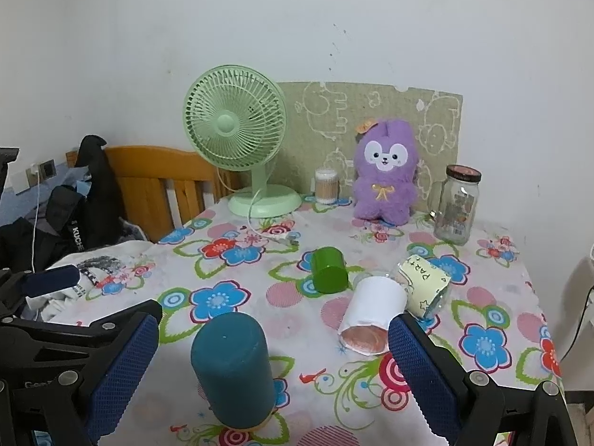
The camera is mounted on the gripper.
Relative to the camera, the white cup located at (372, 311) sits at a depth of 28.0 centimetres.
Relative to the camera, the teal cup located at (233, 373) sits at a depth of 18.1 centimetres.
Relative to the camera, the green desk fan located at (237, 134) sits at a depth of 52.0 centimetres.
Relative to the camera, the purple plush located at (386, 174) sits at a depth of 54.2 centimetres.
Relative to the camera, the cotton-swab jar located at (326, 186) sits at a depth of 67.0 centimetres.
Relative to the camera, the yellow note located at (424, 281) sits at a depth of 31.7 centimetres.
